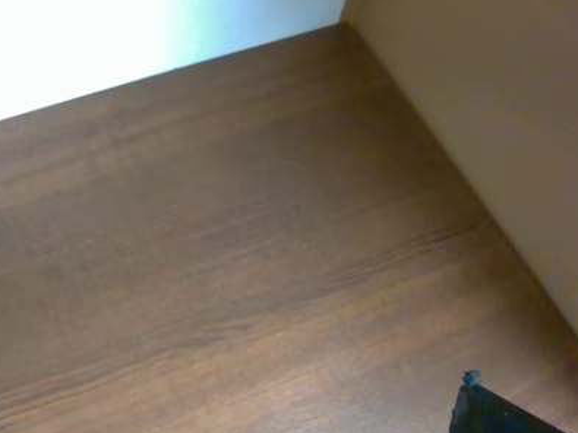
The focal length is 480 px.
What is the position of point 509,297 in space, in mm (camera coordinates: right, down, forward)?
(281, 105, 654)

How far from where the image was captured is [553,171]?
60.3cm

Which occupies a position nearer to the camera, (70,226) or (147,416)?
(147,416)

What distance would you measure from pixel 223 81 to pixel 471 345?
20.22 inches

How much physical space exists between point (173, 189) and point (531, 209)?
464 millimetres

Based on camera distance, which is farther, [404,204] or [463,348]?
[404,204]

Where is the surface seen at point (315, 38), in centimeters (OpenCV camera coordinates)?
(4.1, -29.9, 82.4)

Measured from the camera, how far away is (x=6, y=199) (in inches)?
23.38

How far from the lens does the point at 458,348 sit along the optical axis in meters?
0.608

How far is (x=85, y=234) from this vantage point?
590 millimetres

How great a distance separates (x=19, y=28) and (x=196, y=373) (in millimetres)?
478

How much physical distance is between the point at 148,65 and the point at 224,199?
0.829 feet

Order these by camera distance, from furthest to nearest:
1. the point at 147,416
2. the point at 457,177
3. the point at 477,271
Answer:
the point at 457,177 → the point at 477,271 → the point at 147,416

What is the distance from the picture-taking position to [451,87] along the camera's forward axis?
701 millimetres

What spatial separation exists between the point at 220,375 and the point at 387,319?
0.715ft

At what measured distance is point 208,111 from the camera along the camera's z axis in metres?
0.717

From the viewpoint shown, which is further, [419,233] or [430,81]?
[430,81]

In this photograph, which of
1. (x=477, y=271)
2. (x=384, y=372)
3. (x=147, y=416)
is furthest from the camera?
(x=477, y=271)

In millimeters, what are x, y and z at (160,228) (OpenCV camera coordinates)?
(-171, 16, 613)

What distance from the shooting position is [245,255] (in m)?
0.616

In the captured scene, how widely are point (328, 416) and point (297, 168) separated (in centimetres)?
33.3

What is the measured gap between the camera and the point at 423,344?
0.602m

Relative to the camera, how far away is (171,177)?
2.140 ft
